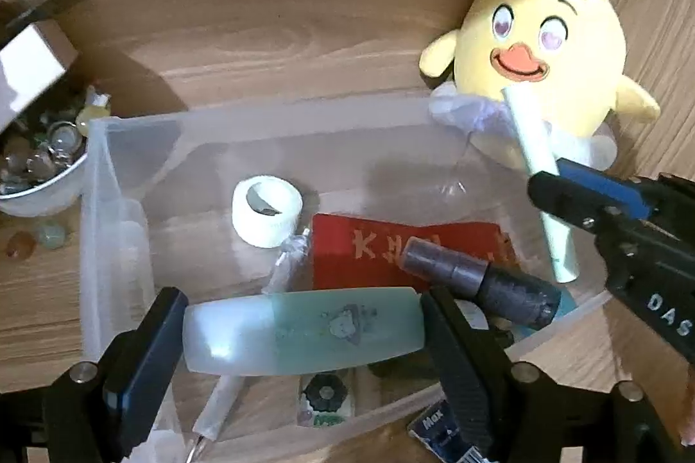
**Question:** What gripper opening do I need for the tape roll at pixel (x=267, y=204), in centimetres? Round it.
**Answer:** Approx. 4 centimetres

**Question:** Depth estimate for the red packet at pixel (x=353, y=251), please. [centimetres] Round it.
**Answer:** Approx. 21 centimetres

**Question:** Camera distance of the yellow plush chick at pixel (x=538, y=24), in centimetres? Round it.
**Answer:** Approx. 23 centimetres

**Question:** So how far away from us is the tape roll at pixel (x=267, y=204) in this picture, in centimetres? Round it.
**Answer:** Approx. 23 centimetres

